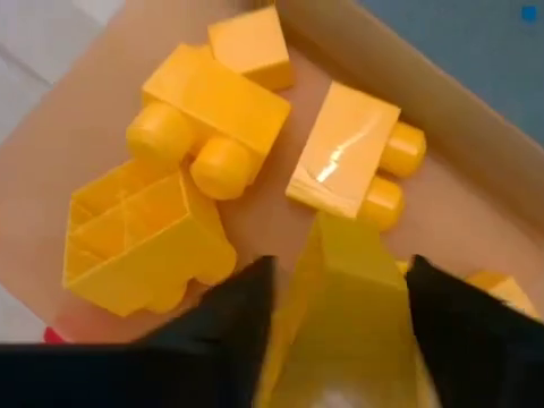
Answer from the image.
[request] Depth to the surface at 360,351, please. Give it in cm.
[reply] 8.6 cm
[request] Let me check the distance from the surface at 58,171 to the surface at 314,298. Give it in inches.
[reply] 8.8 in
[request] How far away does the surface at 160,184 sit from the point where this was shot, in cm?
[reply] 19.5 cm
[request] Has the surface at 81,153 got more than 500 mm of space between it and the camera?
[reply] No
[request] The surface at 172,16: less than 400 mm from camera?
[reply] Yes
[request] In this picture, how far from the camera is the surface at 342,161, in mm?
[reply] 195 mm
